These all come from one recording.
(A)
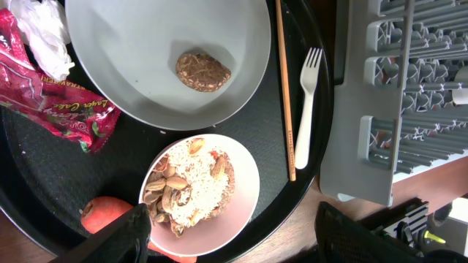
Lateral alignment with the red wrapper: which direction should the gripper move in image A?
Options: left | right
left
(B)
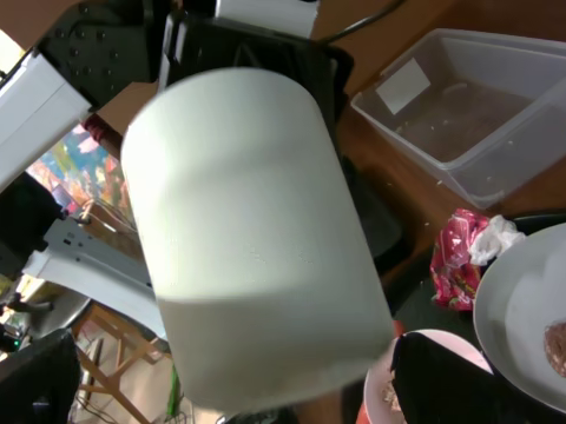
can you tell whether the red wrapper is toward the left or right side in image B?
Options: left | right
right
